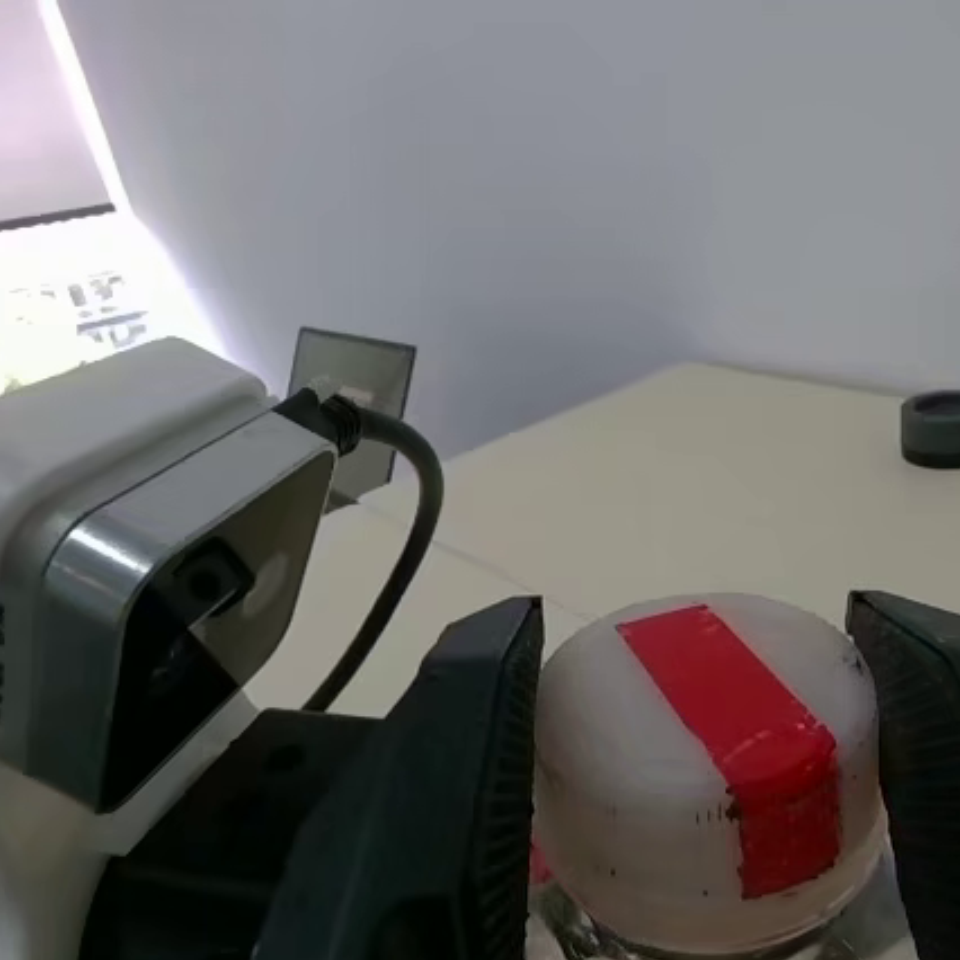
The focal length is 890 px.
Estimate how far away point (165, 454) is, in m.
0.097
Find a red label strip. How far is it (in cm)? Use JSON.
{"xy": [776, 756], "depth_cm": 8.3}
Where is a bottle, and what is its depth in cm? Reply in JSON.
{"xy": [720, 929], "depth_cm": 9.0}
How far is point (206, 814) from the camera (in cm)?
11.9
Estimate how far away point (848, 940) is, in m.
0.099
